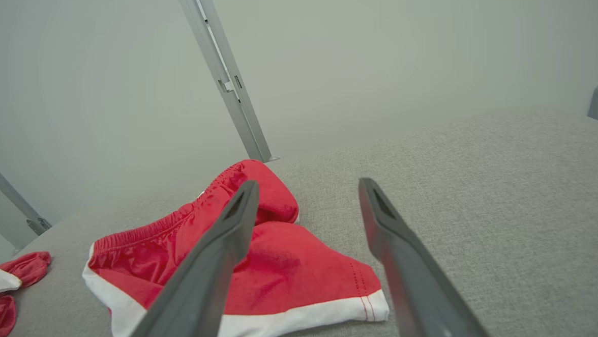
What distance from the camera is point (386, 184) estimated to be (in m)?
0.314

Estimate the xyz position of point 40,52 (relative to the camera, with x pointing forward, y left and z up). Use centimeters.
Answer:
(69.1, 74.8, 33.7)

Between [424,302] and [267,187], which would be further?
[267,187]

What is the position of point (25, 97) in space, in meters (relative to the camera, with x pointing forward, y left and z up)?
(0.763, 0.873, 0.227)

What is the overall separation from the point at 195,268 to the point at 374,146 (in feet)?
1.268

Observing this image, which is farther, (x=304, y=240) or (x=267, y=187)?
(x=267, y=187)

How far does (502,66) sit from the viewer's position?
627 mm

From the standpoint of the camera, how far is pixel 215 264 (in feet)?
0.233

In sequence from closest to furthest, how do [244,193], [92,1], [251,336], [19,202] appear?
[244,193] → [251,336] → [92,1] → [19,202]

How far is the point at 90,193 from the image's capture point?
942 mm

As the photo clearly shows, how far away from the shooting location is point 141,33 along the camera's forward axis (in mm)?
656

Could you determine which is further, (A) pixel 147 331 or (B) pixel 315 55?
(B) pixel 315 55

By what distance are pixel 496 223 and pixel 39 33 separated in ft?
3.601

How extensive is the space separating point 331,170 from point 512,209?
0.216 m

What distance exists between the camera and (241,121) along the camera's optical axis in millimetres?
763

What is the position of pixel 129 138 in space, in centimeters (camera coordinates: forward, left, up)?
(81.5, 55.2, 9.9)

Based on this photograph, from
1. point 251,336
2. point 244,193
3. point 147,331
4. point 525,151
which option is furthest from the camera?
point 525,151

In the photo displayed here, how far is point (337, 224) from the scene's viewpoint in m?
0.278

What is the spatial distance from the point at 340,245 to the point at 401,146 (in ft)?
0.691

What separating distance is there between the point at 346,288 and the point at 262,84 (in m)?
0.623

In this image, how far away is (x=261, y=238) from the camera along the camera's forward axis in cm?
23.2

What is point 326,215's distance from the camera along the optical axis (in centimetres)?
29.4

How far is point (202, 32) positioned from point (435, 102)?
0.654m
